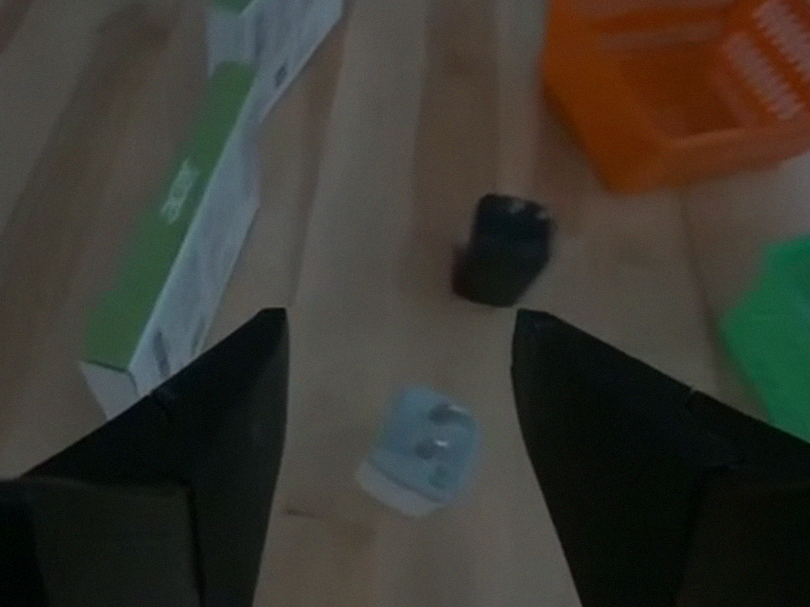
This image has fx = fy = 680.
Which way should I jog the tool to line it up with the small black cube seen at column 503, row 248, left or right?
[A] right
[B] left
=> [A] right
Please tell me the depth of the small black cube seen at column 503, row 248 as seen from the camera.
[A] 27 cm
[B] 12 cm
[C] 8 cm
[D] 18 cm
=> [A] 27 cm
